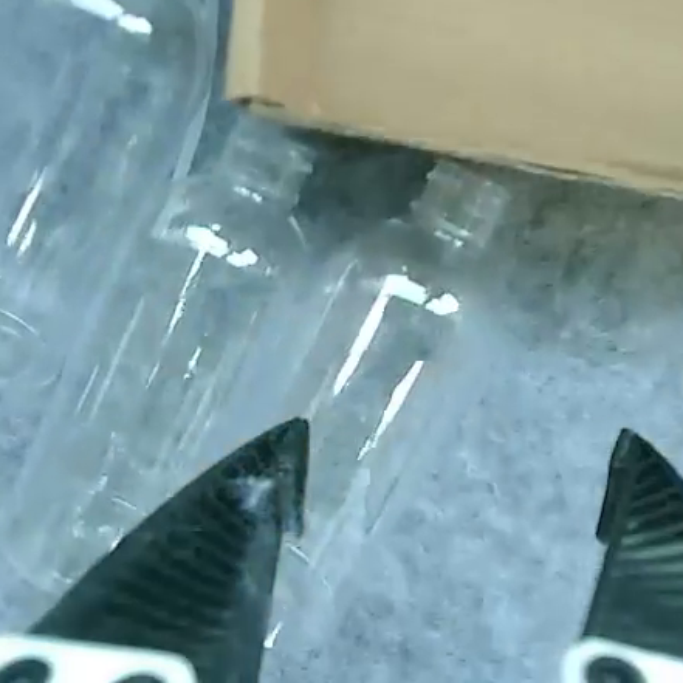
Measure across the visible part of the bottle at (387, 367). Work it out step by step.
Actual span ≈ 13.0 cm
Edge pixels: (291, 624), (462, 168)
Span in pixels = √((462 − 291)² + (624 − 168)²) = 487 px
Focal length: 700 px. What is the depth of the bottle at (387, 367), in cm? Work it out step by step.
Distance = focal length × actual span ÷ span in pixels = 700 × 13.0 ÷ 487 = 18.7 cm
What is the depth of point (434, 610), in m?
0.19
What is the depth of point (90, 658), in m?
0.07
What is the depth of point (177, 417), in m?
0.18
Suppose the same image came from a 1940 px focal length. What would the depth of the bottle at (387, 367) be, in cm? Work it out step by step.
Distance = focal length × actual span ÷ span in pixels = 1940 × 13.0 ÷ 487 = 51.8 cm
